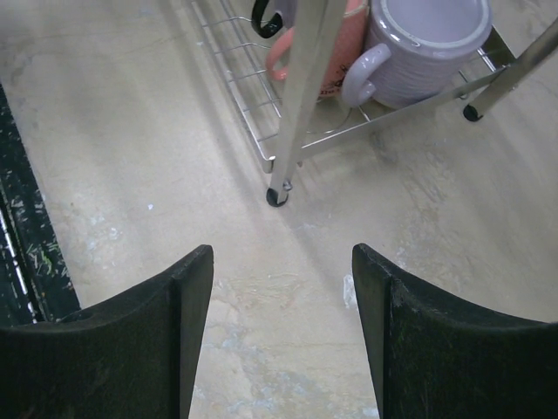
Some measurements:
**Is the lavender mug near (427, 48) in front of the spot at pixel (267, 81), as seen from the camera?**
Yes

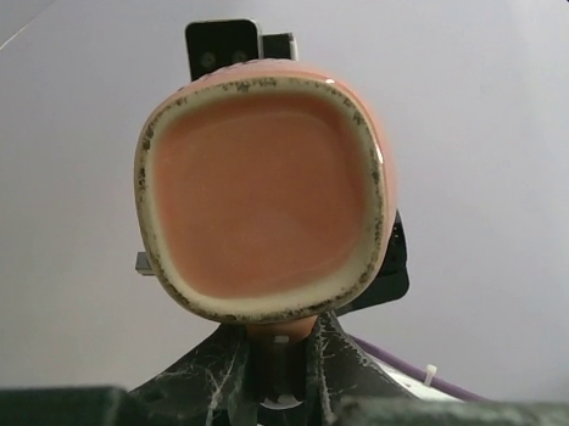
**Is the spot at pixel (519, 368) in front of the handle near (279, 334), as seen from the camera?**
No

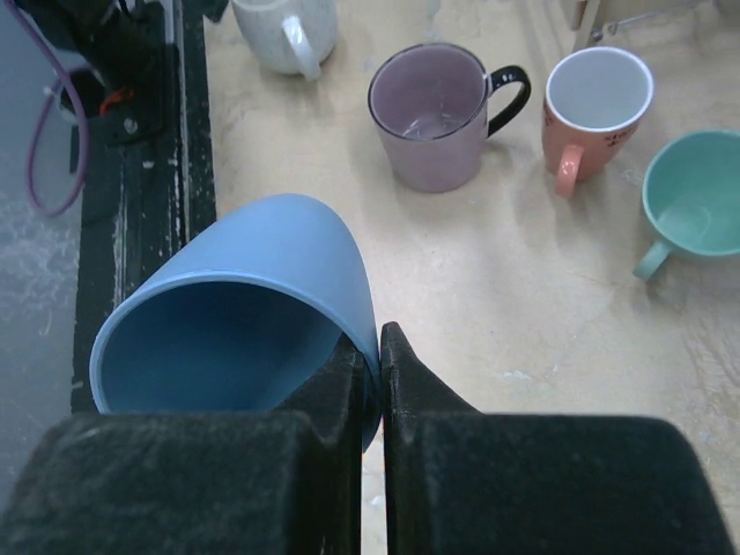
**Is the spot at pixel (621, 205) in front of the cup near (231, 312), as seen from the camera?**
No

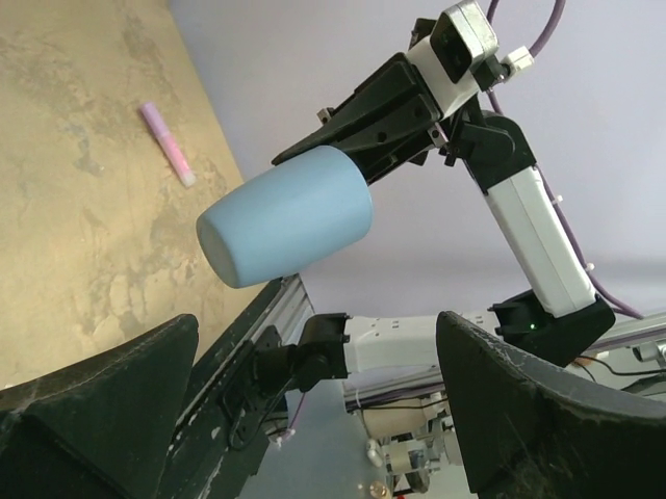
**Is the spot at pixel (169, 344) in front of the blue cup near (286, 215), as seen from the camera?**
Yes

